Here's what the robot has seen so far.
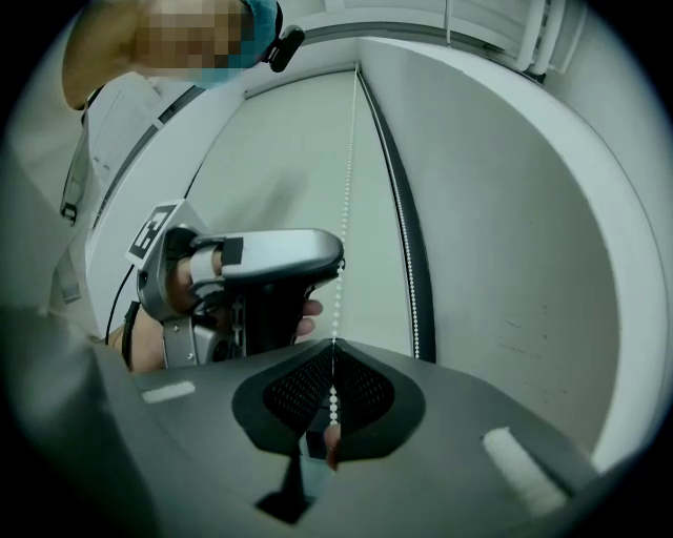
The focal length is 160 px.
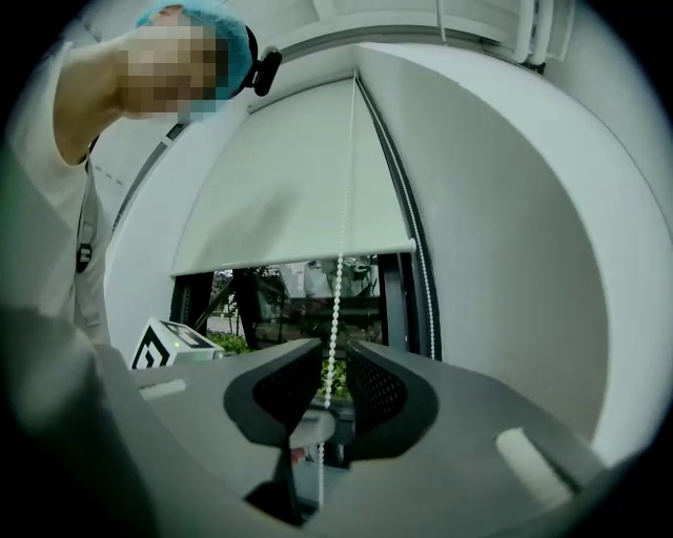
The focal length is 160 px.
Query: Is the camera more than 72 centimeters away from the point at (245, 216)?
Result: no
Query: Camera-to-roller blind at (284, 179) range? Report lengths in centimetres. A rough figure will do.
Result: 39 centimeters
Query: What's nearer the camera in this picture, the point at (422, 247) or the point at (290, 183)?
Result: the point at (422, 247)
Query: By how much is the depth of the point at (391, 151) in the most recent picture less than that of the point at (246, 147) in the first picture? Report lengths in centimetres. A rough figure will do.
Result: 8 centimeters
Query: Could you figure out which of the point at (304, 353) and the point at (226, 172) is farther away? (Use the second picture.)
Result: the point at (226, 172)
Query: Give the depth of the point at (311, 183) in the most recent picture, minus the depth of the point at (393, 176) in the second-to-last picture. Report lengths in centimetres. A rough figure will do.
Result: 6 centimeters
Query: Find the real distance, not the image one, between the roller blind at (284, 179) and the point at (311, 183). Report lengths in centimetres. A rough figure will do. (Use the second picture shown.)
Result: 9 centimeters
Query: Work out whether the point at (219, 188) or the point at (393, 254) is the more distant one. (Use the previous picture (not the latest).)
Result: the point at (219, 188)
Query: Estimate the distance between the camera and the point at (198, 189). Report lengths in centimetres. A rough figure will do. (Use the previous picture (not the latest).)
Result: 41 centimeters
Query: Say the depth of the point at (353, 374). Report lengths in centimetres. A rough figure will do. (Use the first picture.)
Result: 8 centimeters
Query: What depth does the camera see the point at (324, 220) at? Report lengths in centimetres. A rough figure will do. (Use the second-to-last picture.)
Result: 29 centimeters
